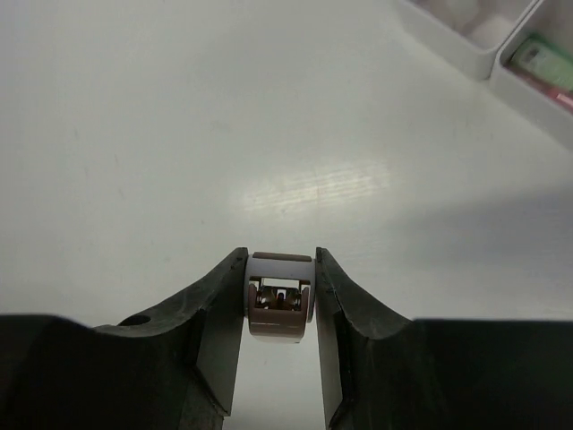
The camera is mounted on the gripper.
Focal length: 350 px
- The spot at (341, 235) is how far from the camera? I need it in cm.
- 35.3cm
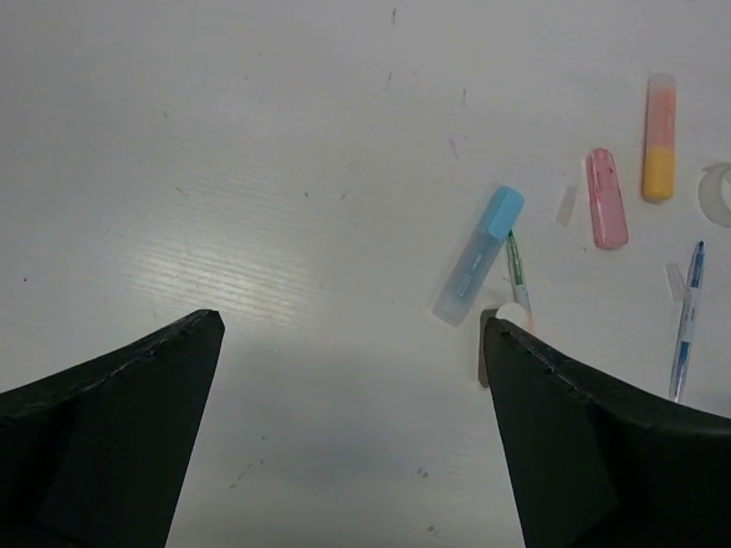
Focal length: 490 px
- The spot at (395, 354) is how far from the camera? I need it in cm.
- 36.2cm
